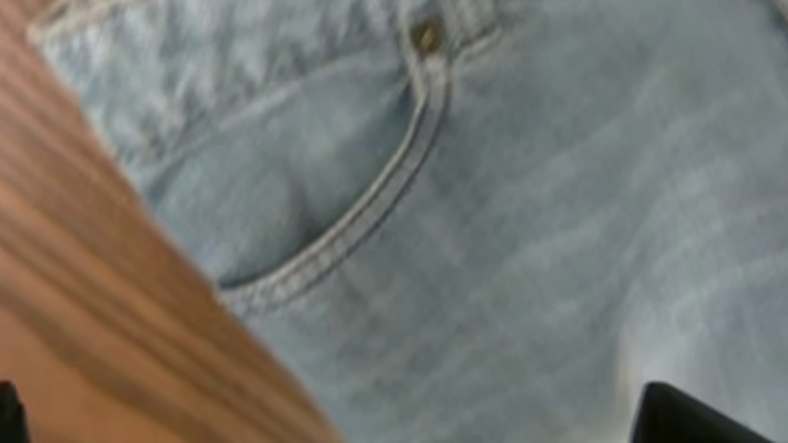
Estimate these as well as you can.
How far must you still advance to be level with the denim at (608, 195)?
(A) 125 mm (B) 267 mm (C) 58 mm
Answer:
A
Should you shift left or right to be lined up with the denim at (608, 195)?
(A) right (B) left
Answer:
A
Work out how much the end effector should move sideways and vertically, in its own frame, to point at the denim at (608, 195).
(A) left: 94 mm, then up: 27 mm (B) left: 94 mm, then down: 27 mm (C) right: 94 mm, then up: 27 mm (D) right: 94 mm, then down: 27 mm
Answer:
D
